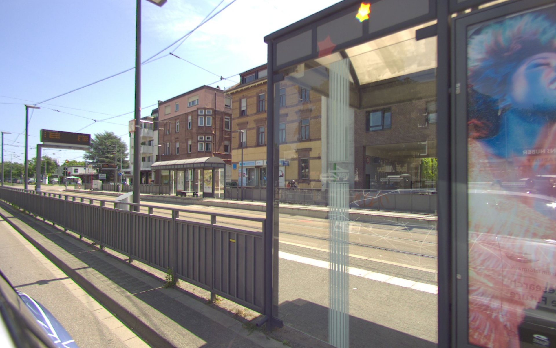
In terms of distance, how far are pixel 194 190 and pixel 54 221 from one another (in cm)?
1553

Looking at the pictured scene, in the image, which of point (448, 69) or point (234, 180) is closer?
point (448, 69)

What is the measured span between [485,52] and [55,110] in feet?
74.0

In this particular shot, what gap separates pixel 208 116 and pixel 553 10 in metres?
40.6

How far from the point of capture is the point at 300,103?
232 centimetres

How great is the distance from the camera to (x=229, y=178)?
43.3m

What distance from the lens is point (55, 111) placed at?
59.7 feet

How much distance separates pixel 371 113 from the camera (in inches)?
954

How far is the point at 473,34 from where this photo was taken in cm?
155

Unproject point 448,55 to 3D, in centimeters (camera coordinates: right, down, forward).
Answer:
(104, -68, 172)

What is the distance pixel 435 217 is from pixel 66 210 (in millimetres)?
11677

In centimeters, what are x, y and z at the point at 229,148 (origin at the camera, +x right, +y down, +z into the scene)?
(-669, -357, 4342)

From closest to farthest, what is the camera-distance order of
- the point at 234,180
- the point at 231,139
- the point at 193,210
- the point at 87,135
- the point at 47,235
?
the point at 47,235 → the point at 87,135 → the point at 193,210 → the point at 234,180 → the point at 231,139

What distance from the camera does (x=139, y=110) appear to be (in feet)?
16.5

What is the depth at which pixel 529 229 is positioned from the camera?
810 cm

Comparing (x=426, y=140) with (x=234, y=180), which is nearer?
(x=426, y=140)

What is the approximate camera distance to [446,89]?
165cm

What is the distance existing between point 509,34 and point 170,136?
48550 mm

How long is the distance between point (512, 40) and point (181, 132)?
4562 cm

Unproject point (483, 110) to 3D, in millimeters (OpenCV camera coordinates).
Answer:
(1111, -324, 1531)

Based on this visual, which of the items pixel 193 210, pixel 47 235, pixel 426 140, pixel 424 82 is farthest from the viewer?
pixel 426 140

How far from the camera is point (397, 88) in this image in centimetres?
362

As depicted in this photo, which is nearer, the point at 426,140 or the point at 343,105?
the point at 343,105
